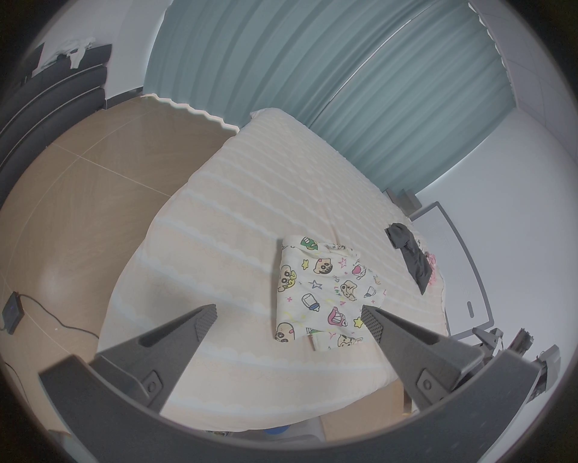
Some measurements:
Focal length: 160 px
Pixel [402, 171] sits 60.7 inches from the camera.
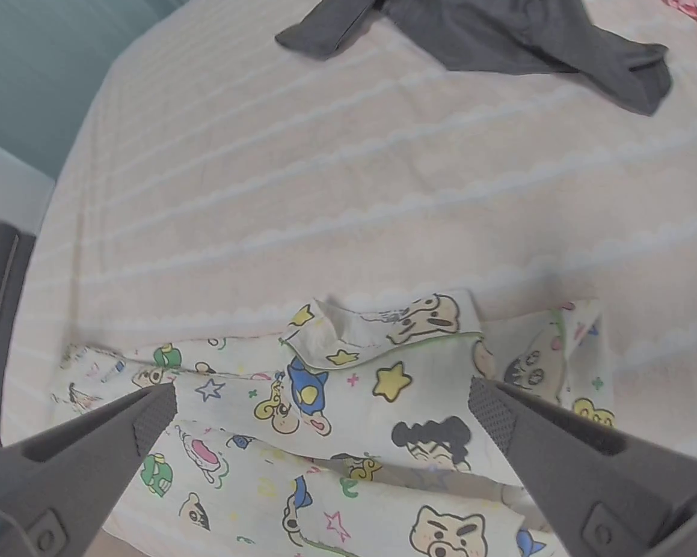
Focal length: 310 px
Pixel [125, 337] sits 13.8 inches from the camera.
